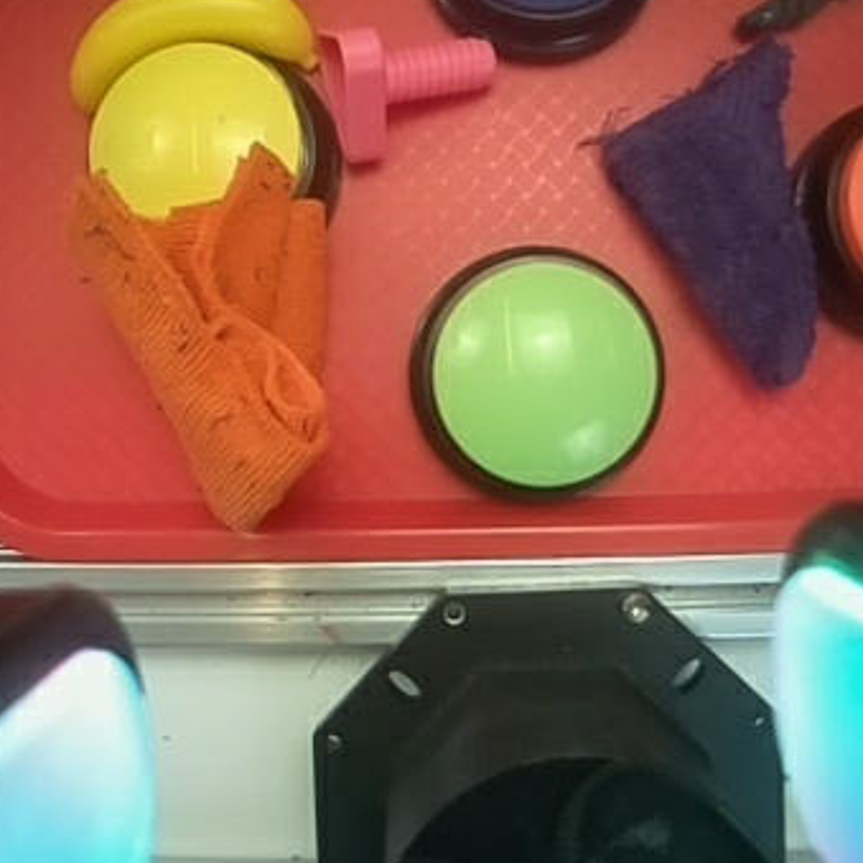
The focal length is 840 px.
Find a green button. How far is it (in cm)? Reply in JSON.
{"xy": [540, 372], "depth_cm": 26.7}
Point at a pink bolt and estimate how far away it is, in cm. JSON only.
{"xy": [398, 75], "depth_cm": 28.7}
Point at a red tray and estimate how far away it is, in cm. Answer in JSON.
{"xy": [462, 518], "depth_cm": 29.1}
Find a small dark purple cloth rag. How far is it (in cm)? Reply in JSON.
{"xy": [724, 199], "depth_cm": 28.2}
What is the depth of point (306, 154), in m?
0.28
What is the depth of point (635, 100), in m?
0.31
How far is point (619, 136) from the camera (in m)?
0.29
